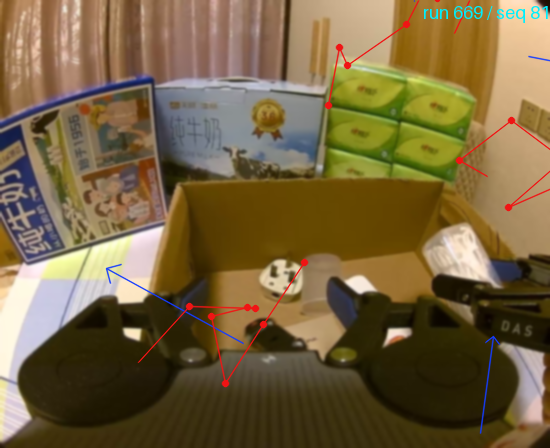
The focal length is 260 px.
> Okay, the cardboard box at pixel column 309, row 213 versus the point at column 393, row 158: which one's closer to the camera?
cardboard box at pixel column 309, row 213
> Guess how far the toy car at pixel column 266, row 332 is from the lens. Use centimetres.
21.3
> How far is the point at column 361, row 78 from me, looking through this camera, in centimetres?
36.1
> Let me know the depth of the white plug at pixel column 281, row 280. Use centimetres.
28.5
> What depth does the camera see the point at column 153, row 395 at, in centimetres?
4.3
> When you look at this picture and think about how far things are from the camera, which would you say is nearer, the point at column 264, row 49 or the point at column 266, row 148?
point at column 266, row 148
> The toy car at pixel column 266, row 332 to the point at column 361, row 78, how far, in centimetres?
39.6
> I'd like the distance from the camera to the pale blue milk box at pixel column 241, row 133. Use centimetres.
34.8
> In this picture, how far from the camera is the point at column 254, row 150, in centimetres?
35.7
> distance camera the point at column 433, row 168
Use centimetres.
38.7
